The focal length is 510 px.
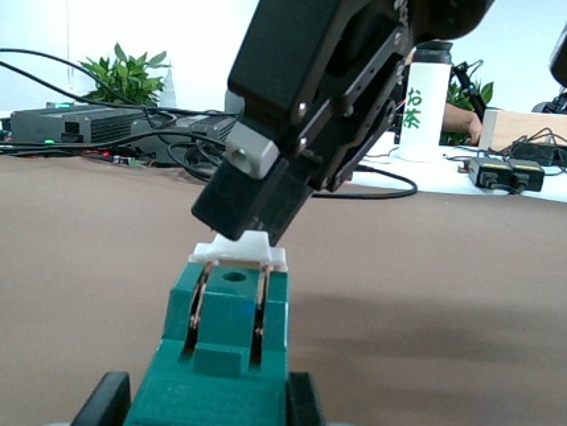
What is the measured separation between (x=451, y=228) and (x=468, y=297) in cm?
16.6

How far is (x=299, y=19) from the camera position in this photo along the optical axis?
170 millimetres

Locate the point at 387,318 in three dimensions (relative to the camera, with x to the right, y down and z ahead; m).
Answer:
(0.056, 0.057, 0.280)

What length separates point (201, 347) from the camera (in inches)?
6.15

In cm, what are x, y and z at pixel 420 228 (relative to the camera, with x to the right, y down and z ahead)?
(12.3, 1.4, 46.9)

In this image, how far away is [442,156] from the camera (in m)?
1.050

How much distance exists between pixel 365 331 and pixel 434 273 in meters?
0.111

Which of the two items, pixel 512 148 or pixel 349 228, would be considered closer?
pixel 349 228

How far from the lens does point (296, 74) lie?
0.563ft

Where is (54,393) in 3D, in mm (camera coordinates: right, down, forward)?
(-88, 69, 189)

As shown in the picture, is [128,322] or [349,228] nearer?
[128,322]

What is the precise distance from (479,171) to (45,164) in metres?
0.588

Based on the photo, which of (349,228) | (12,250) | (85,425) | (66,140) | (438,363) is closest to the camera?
(85,425)

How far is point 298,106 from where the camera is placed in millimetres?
176

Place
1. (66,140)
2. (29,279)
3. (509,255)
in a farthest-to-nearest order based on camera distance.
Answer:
(66,140), (509,255), (29,279)

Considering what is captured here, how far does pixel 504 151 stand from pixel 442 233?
0.765 metres

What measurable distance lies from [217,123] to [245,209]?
0.588 m

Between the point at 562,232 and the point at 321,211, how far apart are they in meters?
0.225

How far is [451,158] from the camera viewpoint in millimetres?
1048

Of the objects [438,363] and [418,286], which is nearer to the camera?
[438,363]

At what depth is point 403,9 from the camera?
0.694 feet

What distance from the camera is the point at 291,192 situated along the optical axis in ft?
0.802

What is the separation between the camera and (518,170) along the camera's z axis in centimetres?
75.2
